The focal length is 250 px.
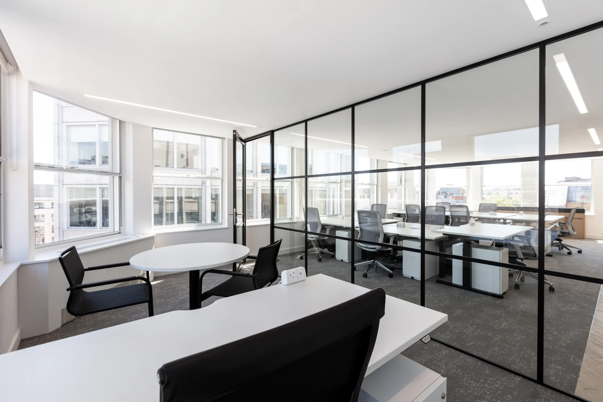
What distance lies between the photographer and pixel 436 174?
2646 mm

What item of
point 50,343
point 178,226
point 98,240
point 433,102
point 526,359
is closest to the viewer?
point 50,343

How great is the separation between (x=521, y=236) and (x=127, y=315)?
430 cm

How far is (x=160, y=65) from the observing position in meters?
2.43

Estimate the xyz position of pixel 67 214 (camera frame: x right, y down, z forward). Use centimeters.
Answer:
(-324, 19, 350)

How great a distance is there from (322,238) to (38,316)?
344 cm

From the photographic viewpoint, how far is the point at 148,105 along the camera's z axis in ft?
11.5

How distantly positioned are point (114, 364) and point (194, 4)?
2017 mm

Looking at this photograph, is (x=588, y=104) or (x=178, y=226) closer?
(x=588, y=104)

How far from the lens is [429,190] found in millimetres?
2711

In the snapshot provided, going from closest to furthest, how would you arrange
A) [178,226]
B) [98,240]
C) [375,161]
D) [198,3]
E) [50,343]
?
[50,343] → [198,3] → [375,161] → [98,240] → [178,226]

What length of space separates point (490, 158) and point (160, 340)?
9.13ft

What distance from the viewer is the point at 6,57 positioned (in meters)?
2.51

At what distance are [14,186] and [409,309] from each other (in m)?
3.89

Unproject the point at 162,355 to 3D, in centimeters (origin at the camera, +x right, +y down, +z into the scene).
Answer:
(-52, 57, 94)

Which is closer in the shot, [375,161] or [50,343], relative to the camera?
[50,343]

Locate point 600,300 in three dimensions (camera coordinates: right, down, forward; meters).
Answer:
(2.15, 0.72, 1.83)

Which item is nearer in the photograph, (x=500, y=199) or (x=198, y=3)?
(x=198, y=3)

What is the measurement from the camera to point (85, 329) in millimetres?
2814

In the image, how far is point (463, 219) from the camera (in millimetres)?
2488

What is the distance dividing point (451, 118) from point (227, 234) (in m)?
4.56

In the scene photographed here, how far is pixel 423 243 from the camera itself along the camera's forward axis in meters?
2.75

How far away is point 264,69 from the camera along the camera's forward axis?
2.53 meters
